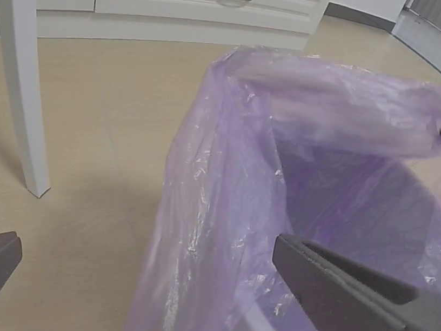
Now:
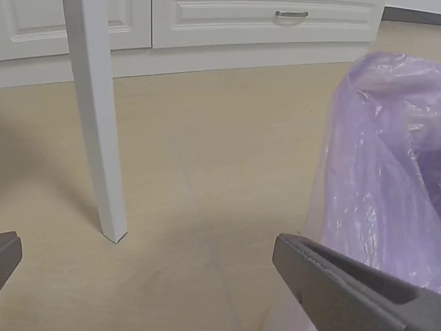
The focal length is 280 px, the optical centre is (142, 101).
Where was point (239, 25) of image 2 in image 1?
[182, 0]
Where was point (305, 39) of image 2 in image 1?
[245, 22]
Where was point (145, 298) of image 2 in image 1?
[62, 250]
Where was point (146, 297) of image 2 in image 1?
[63, 249]
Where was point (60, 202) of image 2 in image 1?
out of view
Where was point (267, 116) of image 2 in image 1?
[197, 90]
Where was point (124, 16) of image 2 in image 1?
out of view
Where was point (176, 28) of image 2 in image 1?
out of view
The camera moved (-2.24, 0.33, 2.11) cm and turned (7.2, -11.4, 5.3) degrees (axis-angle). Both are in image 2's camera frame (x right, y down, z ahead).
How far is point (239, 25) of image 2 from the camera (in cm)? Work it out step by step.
Match in image 1: (182, 0)
Lens distortion: small
With the camera's turn undone = (182, 0) rotated by (-7.2, 11.4, -5.3) degrees = (230, 29)
Shift in x = 230 - 239 = -9 px, too small to triangulate
Depth ≈ 71.7 cm
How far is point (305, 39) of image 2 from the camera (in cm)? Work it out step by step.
Match in image 1: (245, 22)
Lens distortion: too large to triangulate
Depth ≈ 76.1 cm
